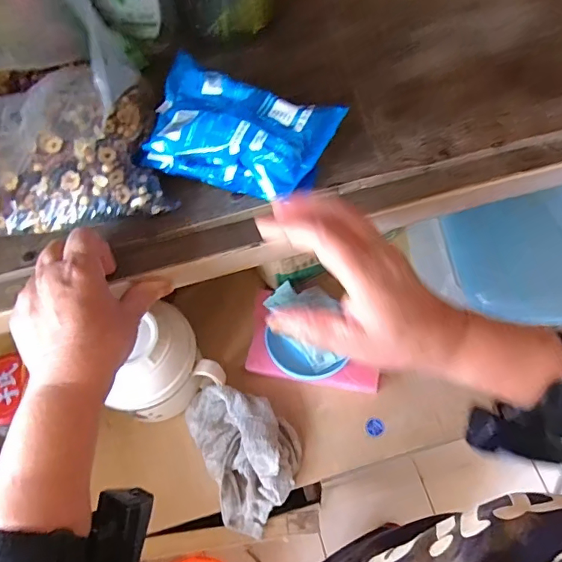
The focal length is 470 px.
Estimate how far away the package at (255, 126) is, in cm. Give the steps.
Edges: (156, 110), (317, 165)
Actual size ~ 14.9 cm
Size in pixels = sqrt((317 - 156)**2 + (165 - 110)**2) = 170 px
Distance from the camera = focal length * actual size / size in pixels = 470 * 14.9 / 170 = 41.2 cm
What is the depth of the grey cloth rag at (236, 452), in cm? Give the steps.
Edges: (203, 388), (260, 539)
Actual size ~ 20.8 cm
Size in pixels = sqrt((260 - 203)**2 + (539 - 388)**2) = 161 px
Distance from the camera = focal length * actual size / size in pixels = 470 * 20.8 / 161 = 60.7 cm
